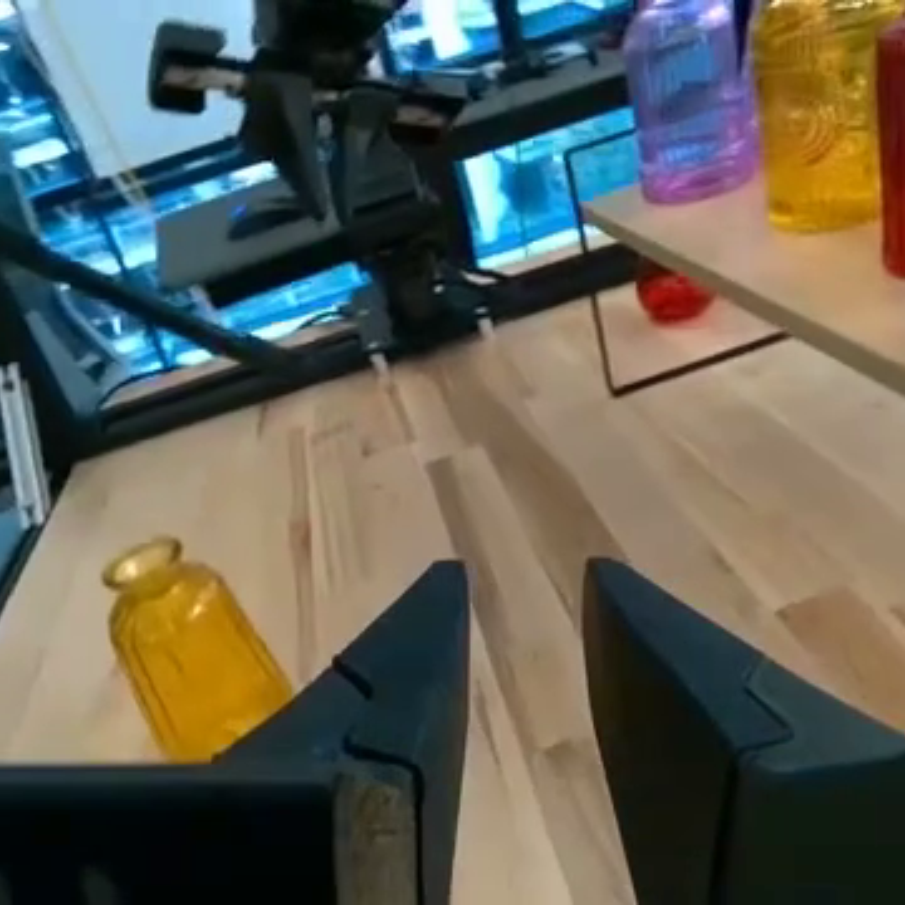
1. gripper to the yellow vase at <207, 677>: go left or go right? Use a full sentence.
To center on the yellow vase at <207, 677>, the arm must translate left.
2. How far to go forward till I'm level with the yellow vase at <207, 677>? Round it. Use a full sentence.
Counting only the direction the gripper points, the yellow vase at <207, 677> is ahead of the jaw tips by 21 cm.
